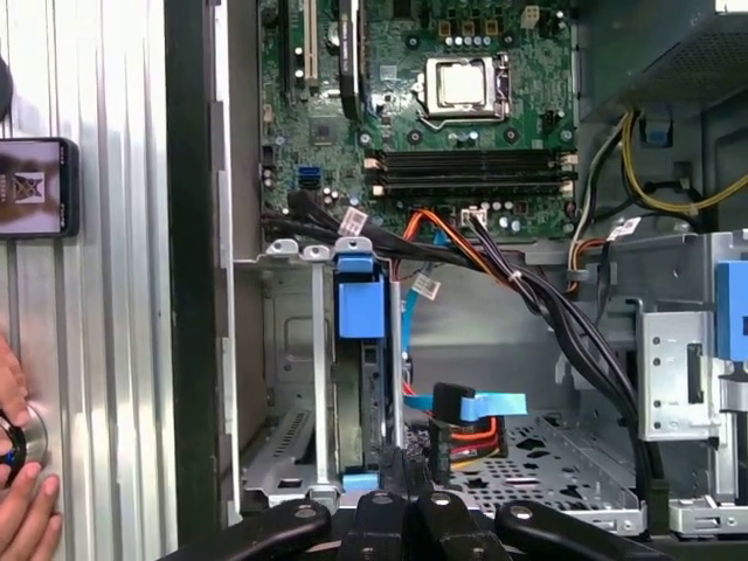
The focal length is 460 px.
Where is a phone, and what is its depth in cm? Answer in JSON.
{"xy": [40, 168], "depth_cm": 36.5}
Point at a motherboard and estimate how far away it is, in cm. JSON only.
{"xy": [403, 105], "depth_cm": 35.9}
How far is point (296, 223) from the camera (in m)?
0.309
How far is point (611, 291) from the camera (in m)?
0.305
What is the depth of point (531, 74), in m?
0.359
